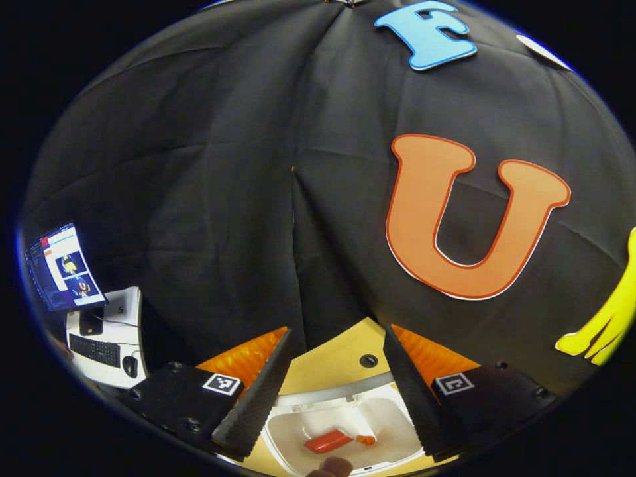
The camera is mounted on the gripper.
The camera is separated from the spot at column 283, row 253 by sixty-seven centimetres.
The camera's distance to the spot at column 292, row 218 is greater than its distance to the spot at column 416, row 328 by twenty-one centimetres.
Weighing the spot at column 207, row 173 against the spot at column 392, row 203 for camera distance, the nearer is the spot at column 392, row 203.
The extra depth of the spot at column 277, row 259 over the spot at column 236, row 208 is eleven centimetres.
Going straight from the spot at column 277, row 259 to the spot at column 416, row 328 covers forty-seven centimetres.
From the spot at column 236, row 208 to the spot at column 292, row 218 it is seventeen centimetres.
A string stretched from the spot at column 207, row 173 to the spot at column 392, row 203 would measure forty-seven centimetres.
